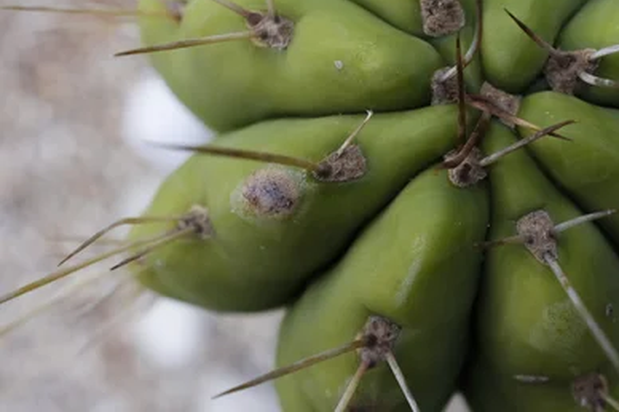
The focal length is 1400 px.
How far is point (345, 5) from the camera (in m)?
0.218
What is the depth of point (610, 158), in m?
0.214
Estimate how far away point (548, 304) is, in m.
0.211
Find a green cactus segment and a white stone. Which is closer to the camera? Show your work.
Green cactus segment: pixel (284, 205), depth ~ 20.7 cm
White stone: pixel (160, 123), depth ~ 37.1 cm
Comparison: 20.7 < 37.1
Closer to the camera: green cactus segment
